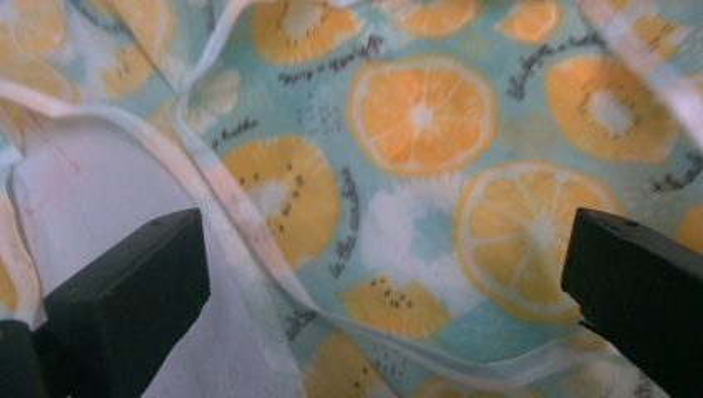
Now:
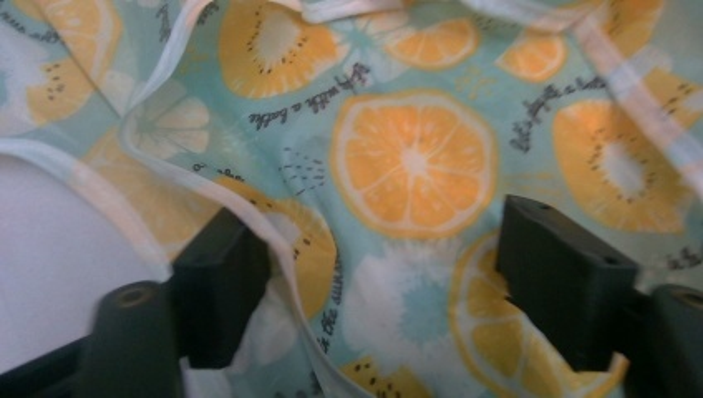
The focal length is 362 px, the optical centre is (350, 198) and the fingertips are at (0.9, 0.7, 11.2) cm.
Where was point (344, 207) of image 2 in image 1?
[359, 151]
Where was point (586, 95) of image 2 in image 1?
[578, 51]
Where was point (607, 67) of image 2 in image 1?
[601, 20]
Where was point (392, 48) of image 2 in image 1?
[402, 21]
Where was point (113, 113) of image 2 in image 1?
[168, 87]
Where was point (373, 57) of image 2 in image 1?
[386, 29]
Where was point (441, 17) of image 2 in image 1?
out of view
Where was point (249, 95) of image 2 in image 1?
[278, 60]
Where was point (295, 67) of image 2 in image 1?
[318, 38]
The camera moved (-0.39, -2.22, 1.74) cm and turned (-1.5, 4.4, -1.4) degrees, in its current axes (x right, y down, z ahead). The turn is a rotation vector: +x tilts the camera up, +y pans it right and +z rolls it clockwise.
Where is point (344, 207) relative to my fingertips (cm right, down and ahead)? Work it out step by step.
Same point in image 1: (359, 151)
Lens distortion: small
Without the rotation = (359, 151) rotated by (1.5, -4.4, 1.4) degrees = (332, 141)
Shift in y = 141 - 207 = -66 px
Pixels from centre = 141 - 198 = -57 px
Depth = (focal length * move down - pixels from centre * move ahead) / shift = (362 * (-2.22) - (-57) * 1.74) / (-66) = (-803.64 - (-99.18)) / (-66) = -704.46 / (-66) = 10.7 cm
Right of the camera = (x - centre x) * depth / focal length = (344 - 350) * 10.7 / 362 = -0.2 cm
Down from the camera = (y - centre y) * depth / focal length = (207 - 198) * 10.7 / 362 = 0.3 cm
Offset = (right, down, depth) - fingertips = (-0.2, 0.3, 10.7) - (0.9, 0.7, 11.2) = (-1.1, -0.4, -0.5) cm
Between the fingers? yes
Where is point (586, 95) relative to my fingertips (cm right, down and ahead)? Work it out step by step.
Same point in image 1: (578, 51)
Lens distortion: small
Without the rotation = (578, 51) rotated by (1.5, -4.4, 1.4) degrees = (546, 52)
Shift in y = 52 - 95 = -43 px
Pixels from centre = 52 - 198 = -146 px
Depth = (focal length * move down - pixels from centre * move ahead) / shift = (362 * (-2.22) - (-146) * 1.74) / (-43) = (-803.64 - (-254.04)) / (-43) = -549.6 / (-43) = 12.8 cm
Right of the camera = (x - centre x) * depth / focal length = (586 - 350) * 12.8 / 362 = 8.3 cm
Down from the camera = (y - centre y) * depth / focal length = (95 - 198) * 12.8 / 362 = -3.6 cm
Offset = (right, down, depth) - fingertips = (8.3, -3.6, 12.8) - (0.9, 0.7, 11.2) = (7.4, -4.3, 1.6) cm
Between the fingers? no
